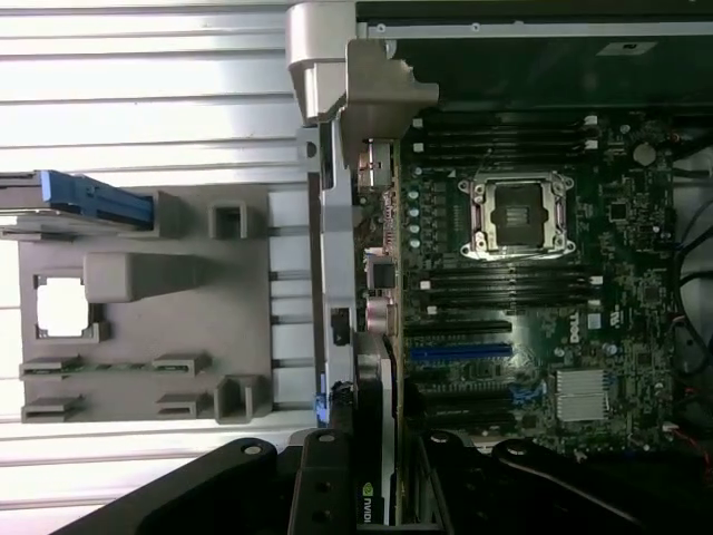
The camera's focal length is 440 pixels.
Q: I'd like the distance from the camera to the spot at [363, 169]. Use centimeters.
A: 14.3cm
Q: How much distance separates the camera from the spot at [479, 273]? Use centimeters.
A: 38.3cm
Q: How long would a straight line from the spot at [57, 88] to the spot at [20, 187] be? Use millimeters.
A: 210mm
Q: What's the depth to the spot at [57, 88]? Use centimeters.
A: 39.2cm
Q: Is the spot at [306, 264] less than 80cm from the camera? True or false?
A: True
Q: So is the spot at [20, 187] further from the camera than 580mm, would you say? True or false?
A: False
